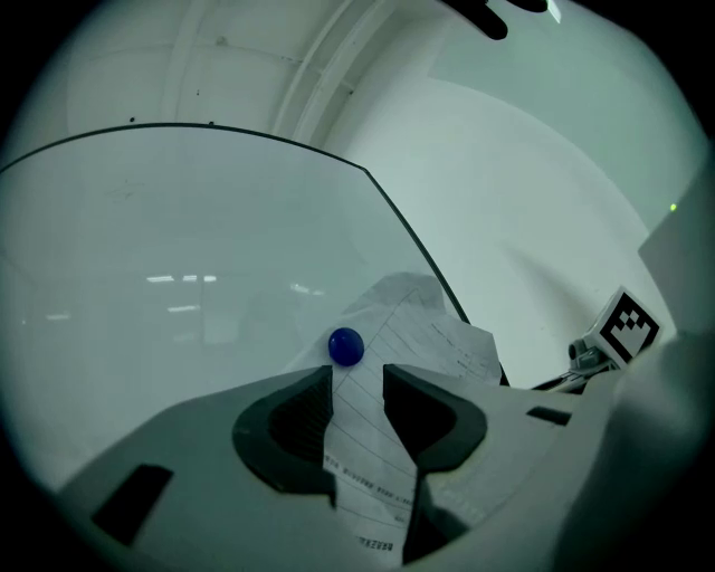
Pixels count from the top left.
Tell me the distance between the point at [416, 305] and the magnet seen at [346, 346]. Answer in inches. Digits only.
4.4
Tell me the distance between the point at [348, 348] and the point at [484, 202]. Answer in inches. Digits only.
30.3
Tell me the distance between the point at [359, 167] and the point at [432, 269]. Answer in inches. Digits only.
14.3
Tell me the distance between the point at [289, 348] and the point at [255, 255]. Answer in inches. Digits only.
3.3
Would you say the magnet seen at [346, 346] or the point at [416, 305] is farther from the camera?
point at [416, 305]
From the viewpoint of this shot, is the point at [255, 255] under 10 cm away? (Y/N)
N
